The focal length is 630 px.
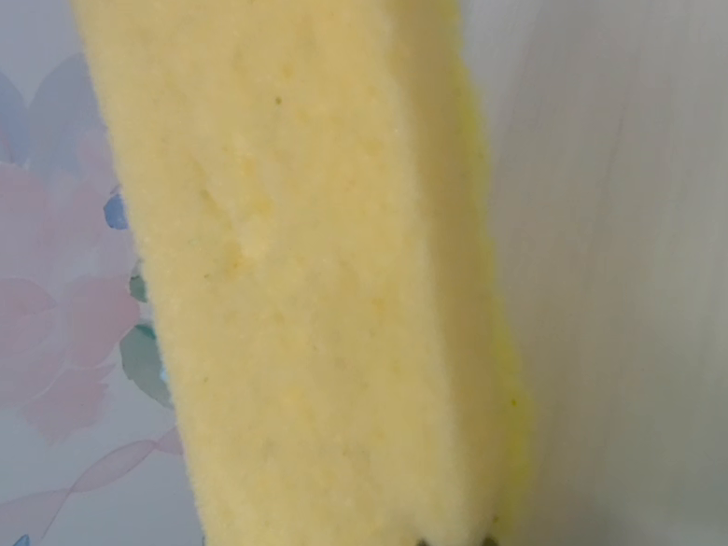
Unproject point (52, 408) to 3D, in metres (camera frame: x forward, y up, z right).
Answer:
(0.511, -0.089, -0.221)

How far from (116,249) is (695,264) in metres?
0.476

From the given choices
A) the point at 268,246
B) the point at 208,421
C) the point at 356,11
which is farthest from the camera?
the point at 208,421

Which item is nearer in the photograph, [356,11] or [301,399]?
[356,11]

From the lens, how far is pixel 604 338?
4.18 inches

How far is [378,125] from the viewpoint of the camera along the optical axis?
8.1 cm

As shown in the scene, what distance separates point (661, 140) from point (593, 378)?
43 millimetres

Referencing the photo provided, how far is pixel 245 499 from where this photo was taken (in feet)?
0.391

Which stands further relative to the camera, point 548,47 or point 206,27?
point 548,47

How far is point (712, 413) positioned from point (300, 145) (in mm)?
71

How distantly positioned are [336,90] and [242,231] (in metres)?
0.030

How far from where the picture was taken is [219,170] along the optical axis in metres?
0.105

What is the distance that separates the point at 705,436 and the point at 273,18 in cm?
8.4

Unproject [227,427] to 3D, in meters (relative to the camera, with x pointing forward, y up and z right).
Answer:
(0.119, -0.025, -0.023)

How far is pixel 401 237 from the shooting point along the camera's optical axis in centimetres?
8.2

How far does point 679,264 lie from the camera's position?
0.099 m

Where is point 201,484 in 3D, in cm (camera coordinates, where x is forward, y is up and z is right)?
(12.9, -3.7, -2.9)

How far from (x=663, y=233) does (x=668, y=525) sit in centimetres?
4.4

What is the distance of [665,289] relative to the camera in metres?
0.099

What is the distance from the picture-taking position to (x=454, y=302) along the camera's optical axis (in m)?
0.082

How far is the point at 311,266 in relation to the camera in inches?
3.75

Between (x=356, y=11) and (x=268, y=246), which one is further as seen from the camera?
(x=268, y=246)

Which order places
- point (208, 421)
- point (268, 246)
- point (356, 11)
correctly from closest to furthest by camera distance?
point (356, 11)
point (268, 246)
point (208, 421)
